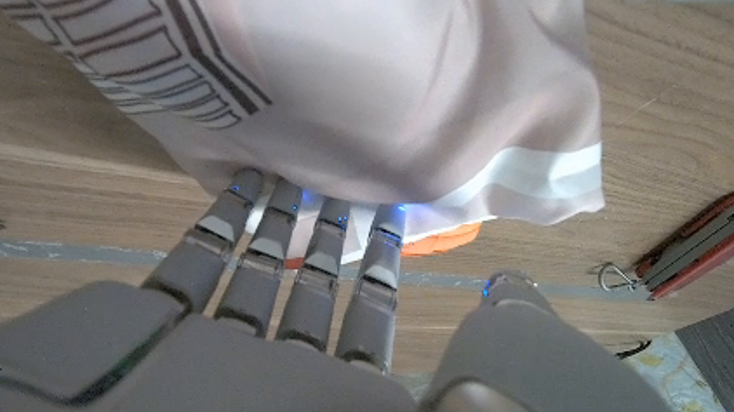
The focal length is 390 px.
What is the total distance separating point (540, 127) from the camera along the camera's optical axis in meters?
0.143

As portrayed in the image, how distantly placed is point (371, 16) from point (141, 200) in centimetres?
15.4

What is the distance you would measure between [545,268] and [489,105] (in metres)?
0.264

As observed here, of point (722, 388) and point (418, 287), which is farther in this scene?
point (722, 388)

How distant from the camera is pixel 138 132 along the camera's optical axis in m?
0.168

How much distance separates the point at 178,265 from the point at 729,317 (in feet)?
6.519

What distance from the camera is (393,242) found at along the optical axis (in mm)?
136

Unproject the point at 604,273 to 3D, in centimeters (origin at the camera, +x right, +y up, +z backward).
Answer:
(22.4, -6.2, -38.6)

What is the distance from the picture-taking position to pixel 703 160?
0.885 ft

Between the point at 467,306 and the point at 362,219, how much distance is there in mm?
276

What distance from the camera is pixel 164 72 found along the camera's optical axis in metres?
0.110

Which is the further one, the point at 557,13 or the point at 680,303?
the point at 680,303

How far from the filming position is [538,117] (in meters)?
0.140

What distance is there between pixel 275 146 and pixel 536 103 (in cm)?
8.8

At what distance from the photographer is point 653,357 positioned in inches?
29.41

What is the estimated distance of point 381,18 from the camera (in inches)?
4.58

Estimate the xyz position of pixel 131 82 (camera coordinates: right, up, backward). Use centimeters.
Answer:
(-6.9, 3.3, -11.1)

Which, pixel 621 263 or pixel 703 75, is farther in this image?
pixel 621 263

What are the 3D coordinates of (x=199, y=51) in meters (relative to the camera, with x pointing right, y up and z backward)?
(-0.047, 0.039, -0.108)

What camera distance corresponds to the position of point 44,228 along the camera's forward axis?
0.198 m

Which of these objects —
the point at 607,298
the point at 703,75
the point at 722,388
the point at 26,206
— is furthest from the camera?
the point at 722,388

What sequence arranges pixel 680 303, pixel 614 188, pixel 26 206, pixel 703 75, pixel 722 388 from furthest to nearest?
pixel 722 388
pixel 680 303
pixel 614 188
pixel 703 75
pixel 26 206

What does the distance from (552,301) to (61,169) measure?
44.0cm
